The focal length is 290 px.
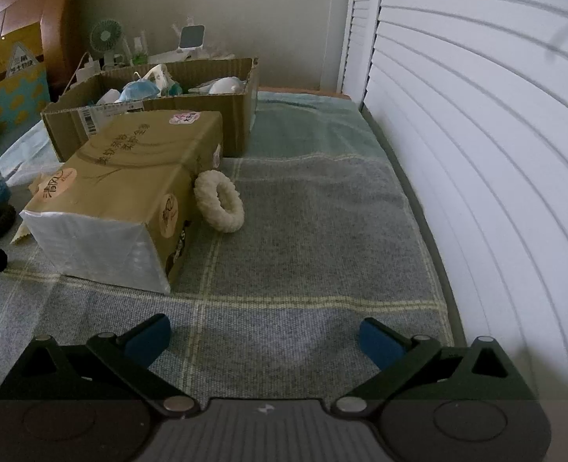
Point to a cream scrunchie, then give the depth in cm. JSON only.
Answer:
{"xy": [218, 206], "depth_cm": 17.4}

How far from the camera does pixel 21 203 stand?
0.211m

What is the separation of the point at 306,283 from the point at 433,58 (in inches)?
9.19

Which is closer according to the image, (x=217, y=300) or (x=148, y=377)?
(x=148, y=377)

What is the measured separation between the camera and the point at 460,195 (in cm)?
18.6

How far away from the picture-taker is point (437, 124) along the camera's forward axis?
219mm

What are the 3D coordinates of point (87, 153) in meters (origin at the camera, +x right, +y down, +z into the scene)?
(-0.130, -0.055, 0.159)

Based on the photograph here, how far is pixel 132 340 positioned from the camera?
8.6cm

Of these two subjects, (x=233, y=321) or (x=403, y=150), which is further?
(x=403, y=150)

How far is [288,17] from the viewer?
72.8cm

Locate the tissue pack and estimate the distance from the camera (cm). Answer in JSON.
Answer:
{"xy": [126, 194], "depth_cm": 13.1}

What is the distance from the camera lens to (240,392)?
4.81 inches

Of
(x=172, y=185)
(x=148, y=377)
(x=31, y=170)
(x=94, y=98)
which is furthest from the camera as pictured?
(x=94, y=98)

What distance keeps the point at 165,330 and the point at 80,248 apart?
0.227ft

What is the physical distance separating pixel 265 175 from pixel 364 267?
11.4 centimetres

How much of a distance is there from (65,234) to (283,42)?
902mm

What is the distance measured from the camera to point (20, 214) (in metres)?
0.121

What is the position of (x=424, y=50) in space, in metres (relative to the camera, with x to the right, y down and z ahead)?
(0.141, -0.181, 0.225)

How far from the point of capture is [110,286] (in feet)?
0.515
